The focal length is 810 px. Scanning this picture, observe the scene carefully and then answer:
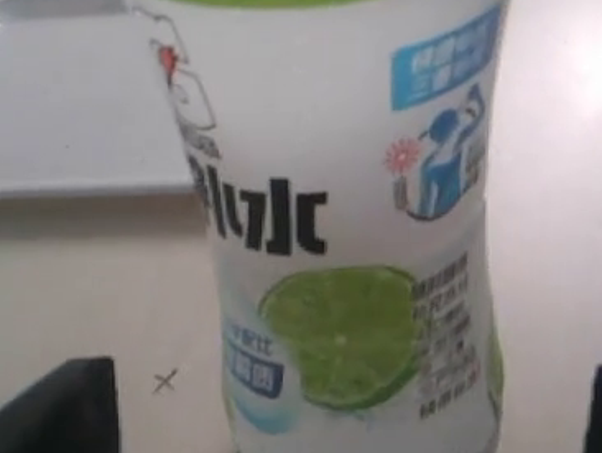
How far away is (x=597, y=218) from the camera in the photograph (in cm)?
28.1

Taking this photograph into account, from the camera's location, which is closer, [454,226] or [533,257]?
[454,226]

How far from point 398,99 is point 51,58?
33.9cm

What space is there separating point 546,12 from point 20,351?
297 mm

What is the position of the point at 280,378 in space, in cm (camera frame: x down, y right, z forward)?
(3.1, -0.4, 16.9)

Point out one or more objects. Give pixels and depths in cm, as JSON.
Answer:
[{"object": "bottle", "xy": [341, 211], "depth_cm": 13.8}]

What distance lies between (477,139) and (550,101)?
213 mm

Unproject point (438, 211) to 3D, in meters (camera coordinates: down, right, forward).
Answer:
(-0.003, 0.025, 0.144)

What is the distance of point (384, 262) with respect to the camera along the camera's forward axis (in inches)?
5.75

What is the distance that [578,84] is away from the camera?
1.148ft

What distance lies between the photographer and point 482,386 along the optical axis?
0.181m

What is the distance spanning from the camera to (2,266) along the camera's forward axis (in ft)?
0.991

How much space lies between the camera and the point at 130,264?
0.294 metres

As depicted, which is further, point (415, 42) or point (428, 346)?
point (428, 346)

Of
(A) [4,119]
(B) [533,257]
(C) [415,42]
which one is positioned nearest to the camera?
(C) [415,42]

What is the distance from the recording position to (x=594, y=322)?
245 millimetres

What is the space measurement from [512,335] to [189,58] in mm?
155

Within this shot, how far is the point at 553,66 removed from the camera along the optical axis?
0.365 m
